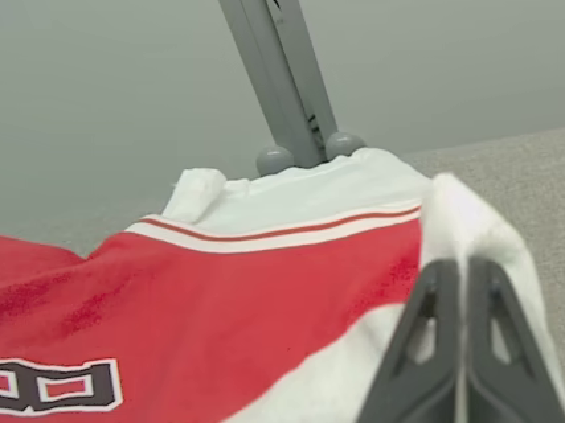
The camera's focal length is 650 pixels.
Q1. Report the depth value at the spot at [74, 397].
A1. Its depth is about 23.6 cm.

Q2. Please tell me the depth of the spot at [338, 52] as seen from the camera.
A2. Somewhere near 61.8 cm.

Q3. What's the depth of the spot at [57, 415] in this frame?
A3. About 23.0 cm from the camera.

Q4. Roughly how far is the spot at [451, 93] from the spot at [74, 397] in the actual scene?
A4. ~47.3 cm

